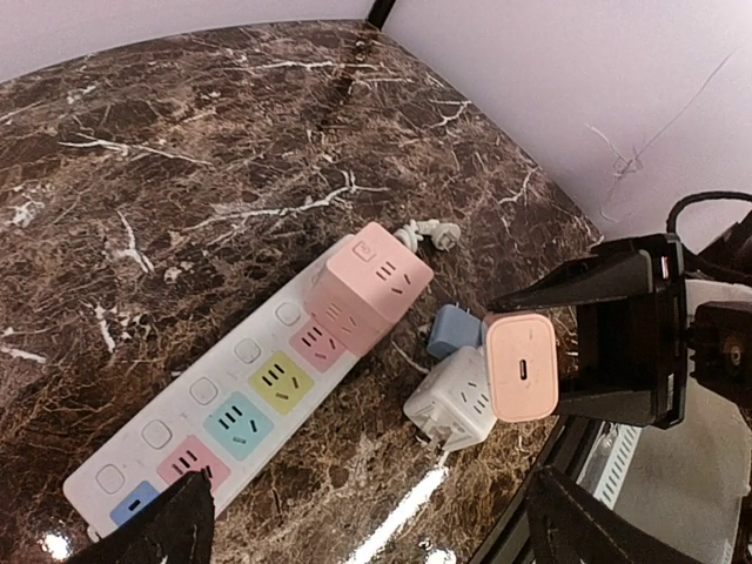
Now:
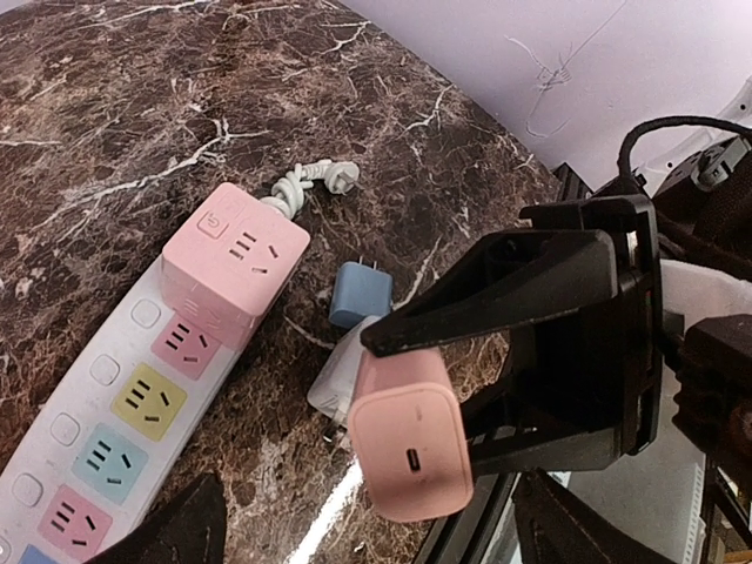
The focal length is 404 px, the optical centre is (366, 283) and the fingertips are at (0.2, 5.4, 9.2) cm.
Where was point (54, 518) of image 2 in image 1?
[176, 462]
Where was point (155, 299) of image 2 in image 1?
[297, 303]
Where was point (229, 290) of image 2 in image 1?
[374, 301]
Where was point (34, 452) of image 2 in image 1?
[171, 405]
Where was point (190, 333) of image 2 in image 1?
[323, 335]
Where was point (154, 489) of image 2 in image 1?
[272, 453]
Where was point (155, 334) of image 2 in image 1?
[294, 331]
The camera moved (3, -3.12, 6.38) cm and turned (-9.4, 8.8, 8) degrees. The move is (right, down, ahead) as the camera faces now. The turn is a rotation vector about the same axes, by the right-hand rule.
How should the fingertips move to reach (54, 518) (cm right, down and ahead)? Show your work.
In image 1: (176, 462)
Lens distortion: too large to triangulate
Depth ≈ 13.9 cm
Right of the camera ≈ -16.1 cm
Down from the camera ≈ 12.1 cm
Offset = (right, down, depth) - fingertips = (-16.1, 12.1, 13.9) - (0.2, 5.4, 9.2) = (-16.3, 6.7, 4.7) cm
If I closed now, would that point be between the fingertips? no
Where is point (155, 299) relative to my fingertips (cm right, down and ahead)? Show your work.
In image 1: (297, 303)
Lens distortion: too large to triangulate
Depth ≈ 21.9 cm
Right of the camera ≈ -12.6 cm
Down from the camera ≈ 0.9 cm
Offset = (right, down, depth) - fingertips = (-12.6, 0.9, 21.9) - (0.2, 5.4, 9.2) = (-12.8, -4.5, 12.7) cm
If I closed now, would that point be between the fingertips? no
